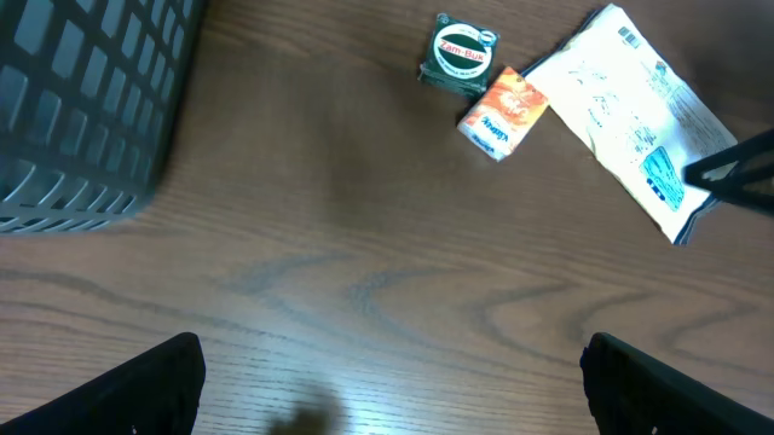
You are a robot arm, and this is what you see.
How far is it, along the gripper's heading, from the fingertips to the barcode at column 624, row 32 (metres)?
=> Roughly 0.344 m ahead of the tips.
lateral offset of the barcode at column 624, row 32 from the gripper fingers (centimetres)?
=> It comes to 22.5 cm right.
